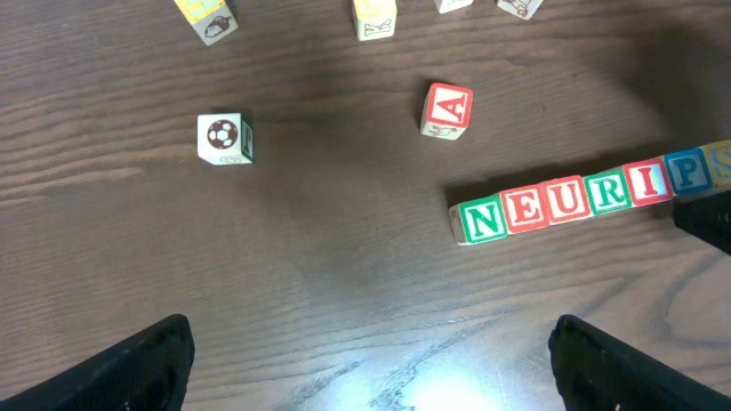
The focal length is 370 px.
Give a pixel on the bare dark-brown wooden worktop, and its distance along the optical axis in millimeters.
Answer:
[286,284], 275 millimeters

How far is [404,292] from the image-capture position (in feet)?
0.90

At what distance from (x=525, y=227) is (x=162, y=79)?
0.30 metres

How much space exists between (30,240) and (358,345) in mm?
258

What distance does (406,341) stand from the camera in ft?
0.89

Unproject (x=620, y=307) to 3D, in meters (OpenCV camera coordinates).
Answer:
(0.190, 0.076, 0.277)

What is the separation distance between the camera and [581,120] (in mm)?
292

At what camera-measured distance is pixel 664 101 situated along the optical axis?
295 mm

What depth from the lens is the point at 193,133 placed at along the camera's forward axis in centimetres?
28.6

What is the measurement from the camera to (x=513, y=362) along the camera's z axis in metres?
0.27

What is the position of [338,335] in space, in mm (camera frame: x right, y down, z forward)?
(-22, 94, 271)

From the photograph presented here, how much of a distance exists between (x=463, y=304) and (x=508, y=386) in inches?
2.66

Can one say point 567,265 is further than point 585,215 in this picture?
Yes

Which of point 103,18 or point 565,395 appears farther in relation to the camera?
point 103,18

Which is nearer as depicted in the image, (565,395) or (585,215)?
(565,395)

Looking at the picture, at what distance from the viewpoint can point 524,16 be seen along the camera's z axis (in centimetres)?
29.8

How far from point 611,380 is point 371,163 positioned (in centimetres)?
23.0

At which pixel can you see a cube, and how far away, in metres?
(447, 111), 0.260 metres

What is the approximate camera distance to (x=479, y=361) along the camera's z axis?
27.1 centimetres
